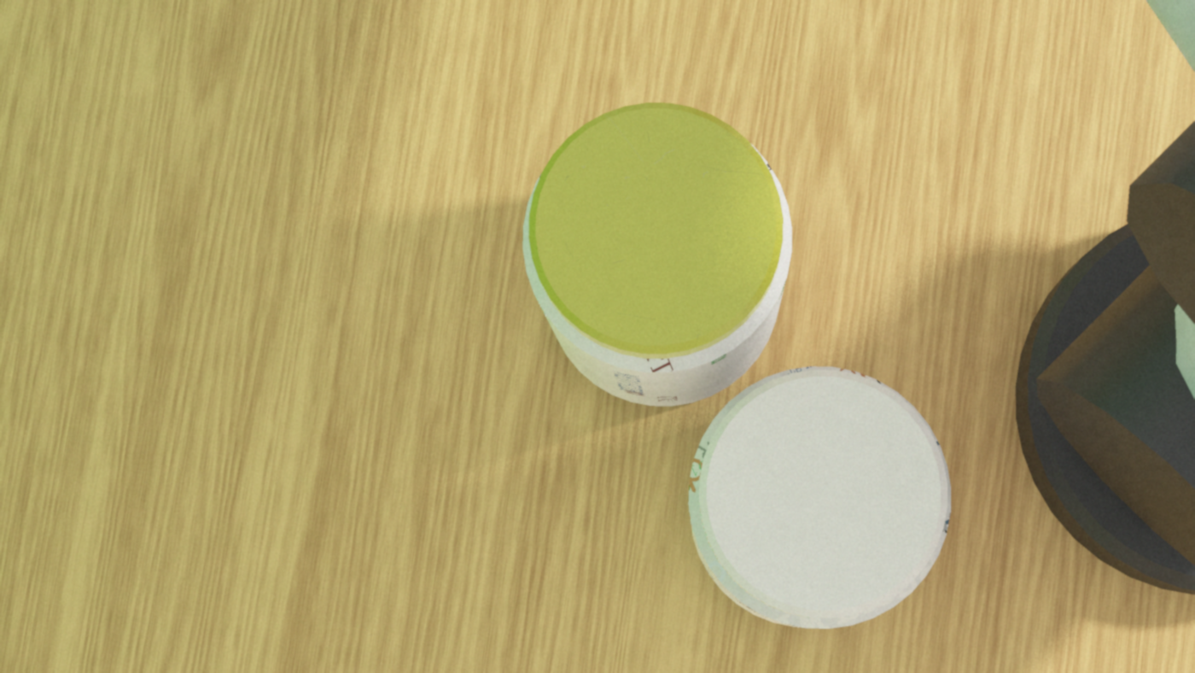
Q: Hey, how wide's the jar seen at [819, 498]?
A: About 2.8 inches.
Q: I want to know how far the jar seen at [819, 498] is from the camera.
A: About 23.6 inches.
